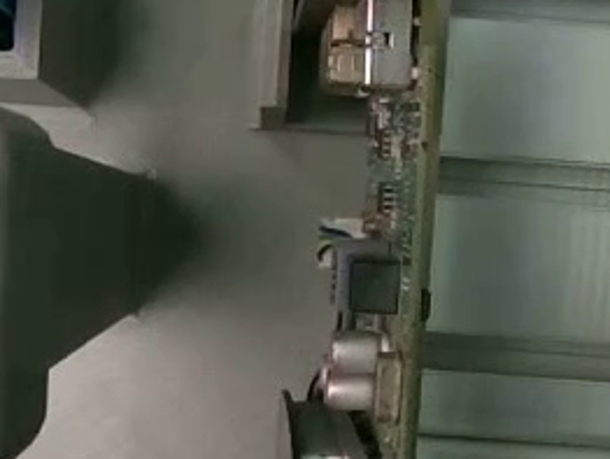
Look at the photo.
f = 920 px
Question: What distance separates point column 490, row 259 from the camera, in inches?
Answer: 8 in

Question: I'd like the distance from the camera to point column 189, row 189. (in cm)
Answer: 20 cm

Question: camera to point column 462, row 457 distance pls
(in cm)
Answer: 21 cm

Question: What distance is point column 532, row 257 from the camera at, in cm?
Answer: 21 cm

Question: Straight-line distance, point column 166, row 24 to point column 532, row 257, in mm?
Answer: 97 mm

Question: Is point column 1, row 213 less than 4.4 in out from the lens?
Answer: yes

